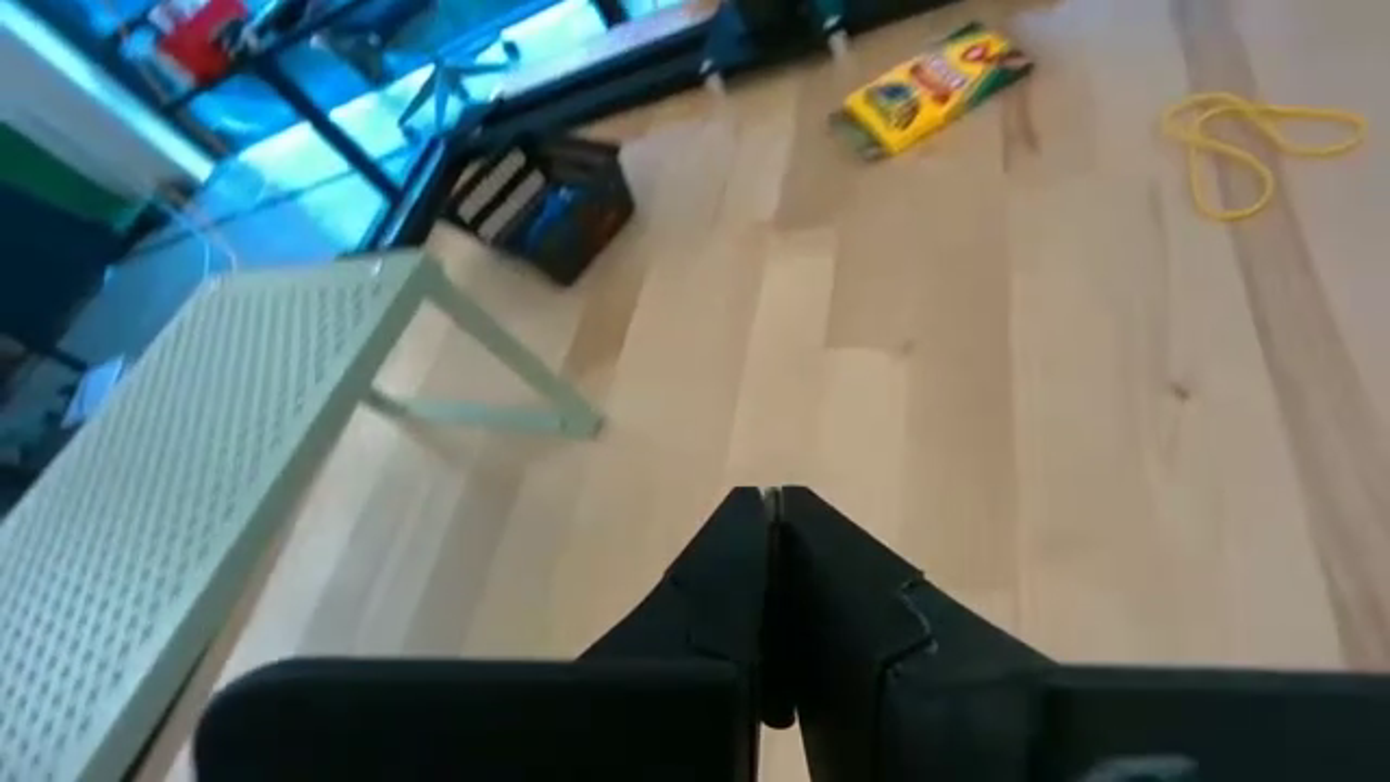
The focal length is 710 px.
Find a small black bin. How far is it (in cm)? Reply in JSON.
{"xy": [576, 203], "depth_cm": 50.7}
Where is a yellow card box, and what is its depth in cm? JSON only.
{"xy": [943, 83], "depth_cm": 44.5}
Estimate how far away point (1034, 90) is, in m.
0.419
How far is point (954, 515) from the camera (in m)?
0.301
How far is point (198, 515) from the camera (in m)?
0.283
